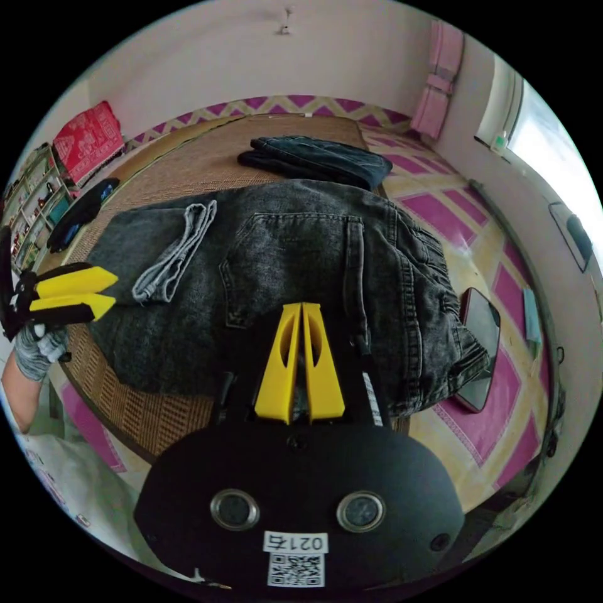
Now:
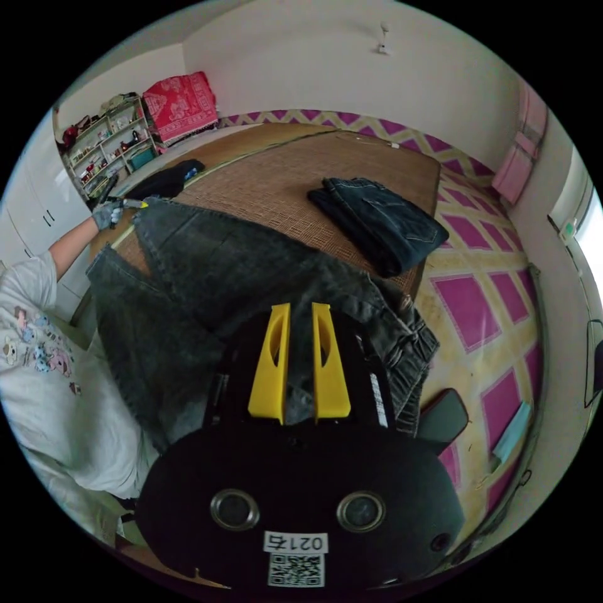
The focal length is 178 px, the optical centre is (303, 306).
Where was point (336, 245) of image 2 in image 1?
hidden
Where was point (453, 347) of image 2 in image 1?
[449, 251]
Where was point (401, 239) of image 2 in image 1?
[355, 164]
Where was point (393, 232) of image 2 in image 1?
[345, 160]
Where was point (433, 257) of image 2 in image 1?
[387, 183]
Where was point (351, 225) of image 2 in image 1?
[297, 166]
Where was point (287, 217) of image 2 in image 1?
[222, 182]
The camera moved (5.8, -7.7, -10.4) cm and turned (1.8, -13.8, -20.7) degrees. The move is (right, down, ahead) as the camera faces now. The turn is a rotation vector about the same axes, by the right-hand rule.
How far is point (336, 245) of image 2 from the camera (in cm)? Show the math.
Same point in image 1: hidden, so can't triangulate
Depth by eye ≈ 45.9 cm
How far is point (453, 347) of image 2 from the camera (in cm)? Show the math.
Same point in image 1: (449, 251)
Lens distortion: too large to triangulate
Depth by eye ≈ 32.7 cm
